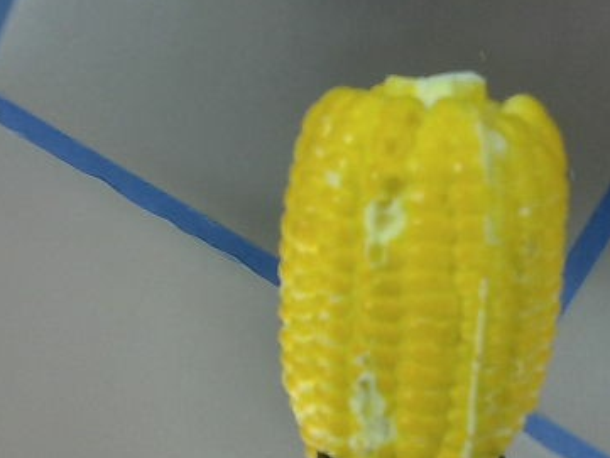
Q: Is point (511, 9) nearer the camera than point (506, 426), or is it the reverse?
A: point (506, 426)
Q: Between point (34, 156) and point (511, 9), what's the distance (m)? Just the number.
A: 0.186
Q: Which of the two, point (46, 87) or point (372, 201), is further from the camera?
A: point (46, 87)
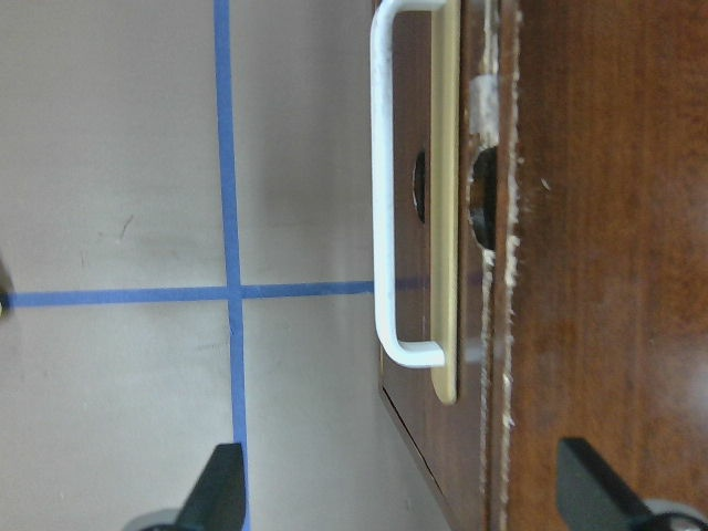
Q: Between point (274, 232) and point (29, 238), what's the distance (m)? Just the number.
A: 0.162
